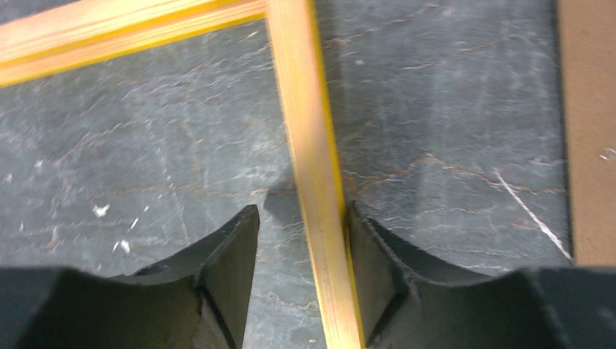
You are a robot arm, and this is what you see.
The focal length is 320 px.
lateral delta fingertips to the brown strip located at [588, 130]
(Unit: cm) Right by 11.2 cm
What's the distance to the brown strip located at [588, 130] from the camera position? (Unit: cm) About 12.2 cm
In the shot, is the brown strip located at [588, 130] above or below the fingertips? Above
